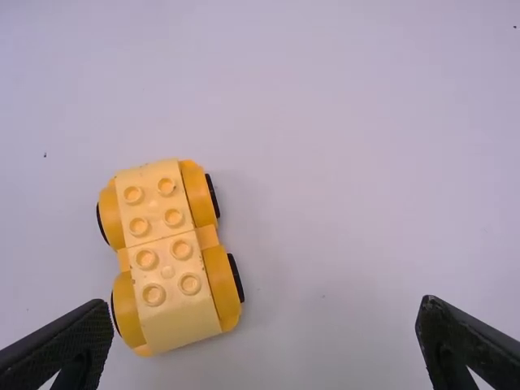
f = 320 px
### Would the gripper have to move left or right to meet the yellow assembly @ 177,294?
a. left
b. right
a. left

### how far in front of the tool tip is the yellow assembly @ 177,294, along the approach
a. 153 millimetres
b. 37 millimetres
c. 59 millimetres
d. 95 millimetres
b. 37 millimetres

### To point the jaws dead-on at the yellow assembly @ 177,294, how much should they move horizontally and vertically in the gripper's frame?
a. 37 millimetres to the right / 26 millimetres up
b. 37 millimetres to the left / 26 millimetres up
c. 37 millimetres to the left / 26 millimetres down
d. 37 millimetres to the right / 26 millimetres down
c. 37 millimetres to the left / 26 millimetres down

